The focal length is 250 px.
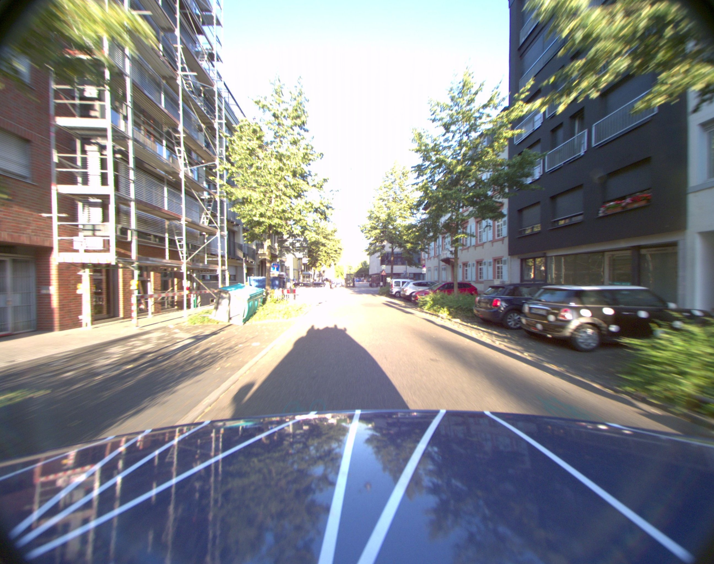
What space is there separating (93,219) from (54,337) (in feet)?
12.8

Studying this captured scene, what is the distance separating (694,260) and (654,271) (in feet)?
9.03

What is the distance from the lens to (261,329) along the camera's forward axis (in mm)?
8950

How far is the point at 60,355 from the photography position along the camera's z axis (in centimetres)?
596

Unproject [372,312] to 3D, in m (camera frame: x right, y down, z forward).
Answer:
(0.75, 1.46, 13.36)

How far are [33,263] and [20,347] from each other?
9.58 ft

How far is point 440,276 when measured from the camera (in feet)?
96.5

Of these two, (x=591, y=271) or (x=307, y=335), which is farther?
(x=591, y=271)

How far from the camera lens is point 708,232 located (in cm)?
767

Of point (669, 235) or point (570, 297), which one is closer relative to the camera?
point (570, 297)

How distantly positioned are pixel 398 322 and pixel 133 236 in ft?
32.1

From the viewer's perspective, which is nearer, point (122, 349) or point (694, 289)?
point (122, 349)

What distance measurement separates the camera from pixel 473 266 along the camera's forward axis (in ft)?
71.1

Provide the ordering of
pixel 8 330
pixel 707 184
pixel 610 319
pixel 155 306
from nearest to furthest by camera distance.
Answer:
pixel 610 319, pixel 8 330, pixel 707 184, pixel 155 306

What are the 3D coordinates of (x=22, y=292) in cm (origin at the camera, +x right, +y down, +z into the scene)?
(-1033, 25, 771)

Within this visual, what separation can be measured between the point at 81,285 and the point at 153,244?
293 cm

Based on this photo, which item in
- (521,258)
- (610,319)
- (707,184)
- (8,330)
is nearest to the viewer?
(610,319)

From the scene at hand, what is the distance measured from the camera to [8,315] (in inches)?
283

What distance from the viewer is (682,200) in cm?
808

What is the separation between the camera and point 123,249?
10.2 m

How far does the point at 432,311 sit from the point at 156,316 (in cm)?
1327

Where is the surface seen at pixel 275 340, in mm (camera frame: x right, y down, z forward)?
(-2388, 1608, 7262)

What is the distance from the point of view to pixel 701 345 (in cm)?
357
